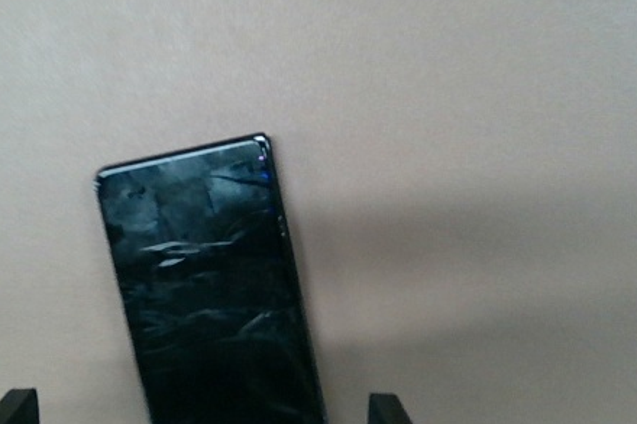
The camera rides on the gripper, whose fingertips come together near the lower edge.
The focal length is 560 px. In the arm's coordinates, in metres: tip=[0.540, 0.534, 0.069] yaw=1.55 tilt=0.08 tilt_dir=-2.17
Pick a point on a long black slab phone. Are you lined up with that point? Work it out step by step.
Long black slab phone: pixel (216, 339)
Going straight down, the gripper lands at: (227, 339)
Gap right in the image ≈ -0.005 m
Gap up in the image ≈ 0.000 m
Image right, in the arm's axes = (cos(yaw), sin(yaw)) = (cos(1.55), sin(1.55)) = (0.021, 1.000)
Image up, in the arm's axes = (-sin(yaw), cos(yaw)) = (-1.000, 0.021)
Move = gap right × image right + gap up × image up = -0.005 × (0.021, 1.000) + 0.000 × (-1.000, 0.021) = (0.000, -0.005) m
Goal = tip + move = (0.540, 0.534) + (0.000, -0.005) = (0.540, 0.529) m
Distance to move = √(0.000² + (-0.005)²) = 0.005 m
Lined up (within 0.02 m)? 0.005 < 0.02, so yes
